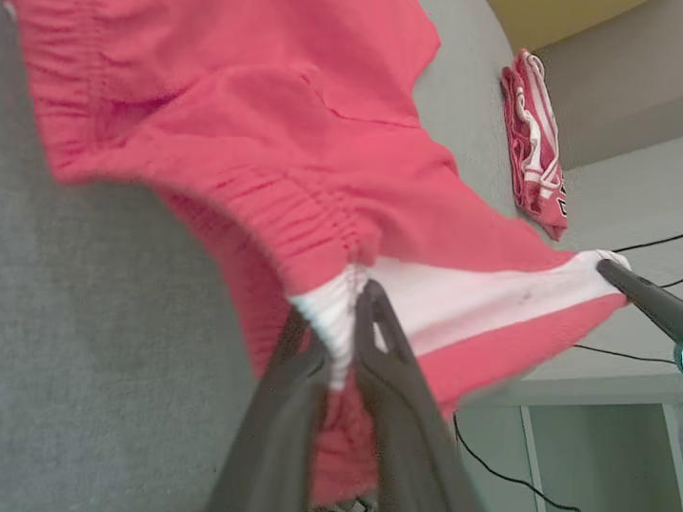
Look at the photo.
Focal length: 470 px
| pixel x=191, y=325 camera distance | 0.185 meters |
| pixel x=157, y=246 to pixel x=16, y=399 depth separation | 0.039 meters |
| camera depth of pixel x=149, y=393 | 0.169 meters |
| deeper of pixel x=170, y=364 and pixel x=151, y=94 | pixel x=170, y=364 |
| distance from camera to pixel x=130, y=272 | 0.166 meters |
| pixel x=149, y=393 → pixel x=16, y=399 length | 0.043 meters |
